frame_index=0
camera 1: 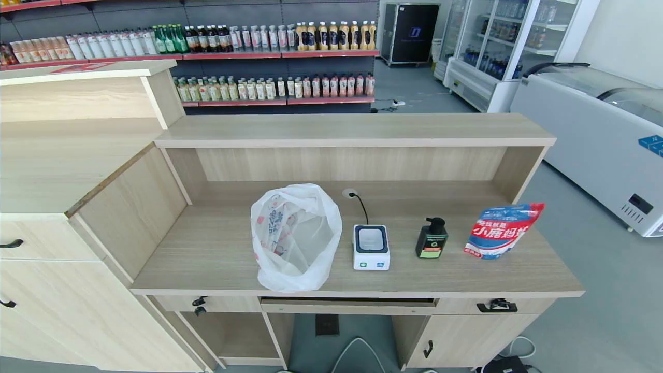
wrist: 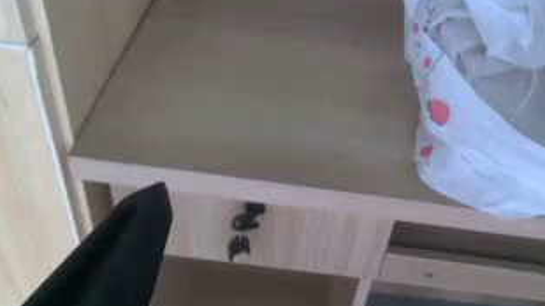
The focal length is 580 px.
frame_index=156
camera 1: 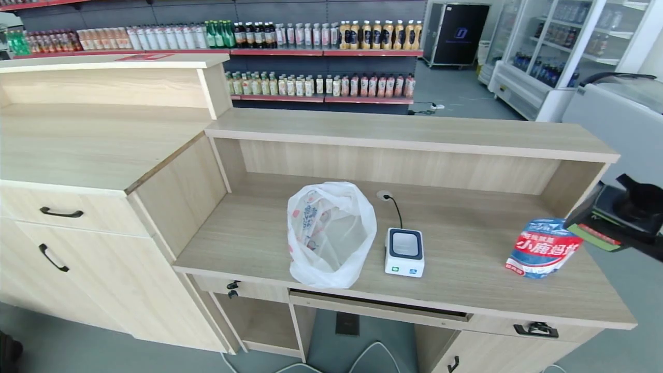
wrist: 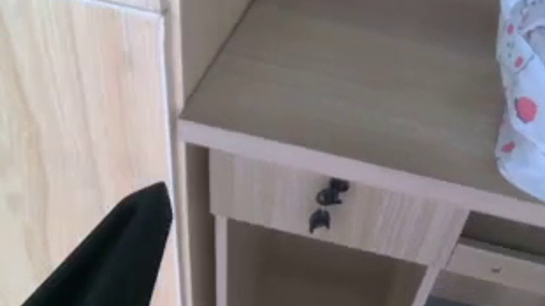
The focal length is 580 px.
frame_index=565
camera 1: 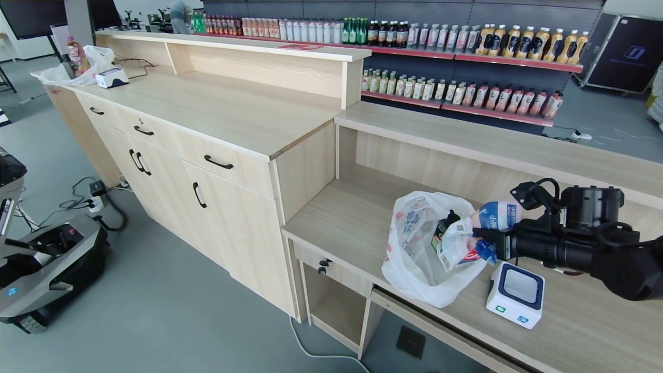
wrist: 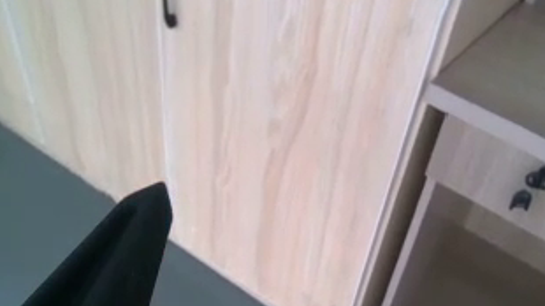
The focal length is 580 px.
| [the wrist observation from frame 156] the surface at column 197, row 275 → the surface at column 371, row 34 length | 35.4cm |
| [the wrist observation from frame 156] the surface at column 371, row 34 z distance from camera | 68.1cm |
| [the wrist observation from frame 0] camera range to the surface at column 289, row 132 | 54.4cm |
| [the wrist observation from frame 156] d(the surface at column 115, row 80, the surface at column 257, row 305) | 53.8cm |
